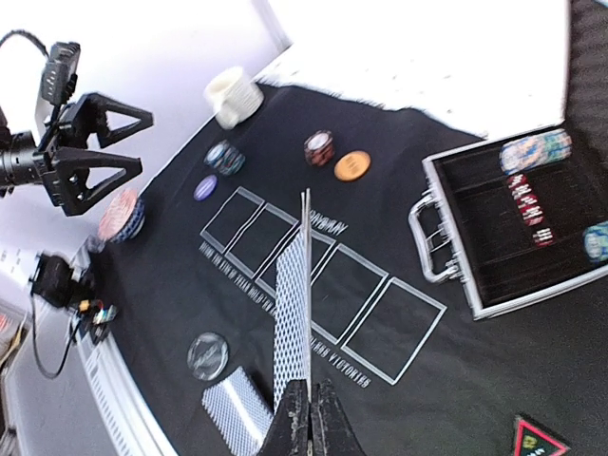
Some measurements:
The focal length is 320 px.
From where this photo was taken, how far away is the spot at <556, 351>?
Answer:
23.8 cm
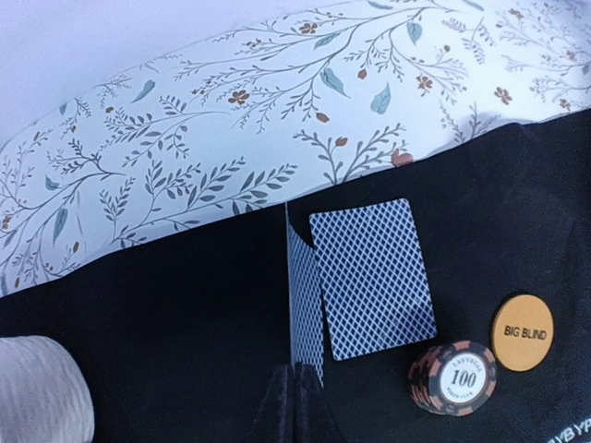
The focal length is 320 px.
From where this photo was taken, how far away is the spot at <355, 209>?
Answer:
18.4 cm
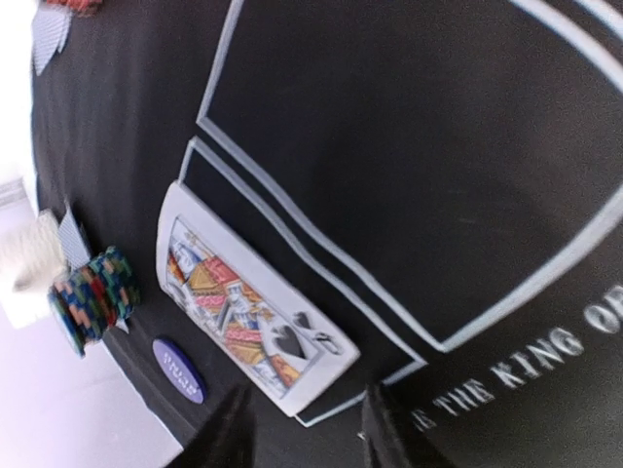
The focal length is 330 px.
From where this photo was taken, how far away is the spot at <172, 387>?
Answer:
20.5 cm
